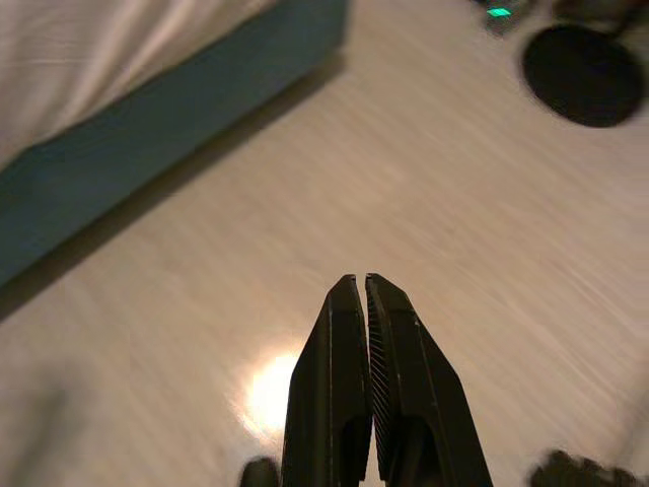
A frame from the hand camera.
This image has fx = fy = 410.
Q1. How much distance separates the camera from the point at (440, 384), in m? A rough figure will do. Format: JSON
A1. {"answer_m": 0.07}

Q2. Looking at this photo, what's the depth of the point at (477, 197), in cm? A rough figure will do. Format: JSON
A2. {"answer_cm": 90}

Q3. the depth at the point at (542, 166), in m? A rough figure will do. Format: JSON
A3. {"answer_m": 0.94}

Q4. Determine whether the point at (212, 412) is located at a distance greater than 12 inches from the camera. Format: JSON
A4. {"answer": true}

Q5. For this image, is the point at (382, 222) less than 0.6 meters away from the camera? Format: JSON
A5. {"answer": false}

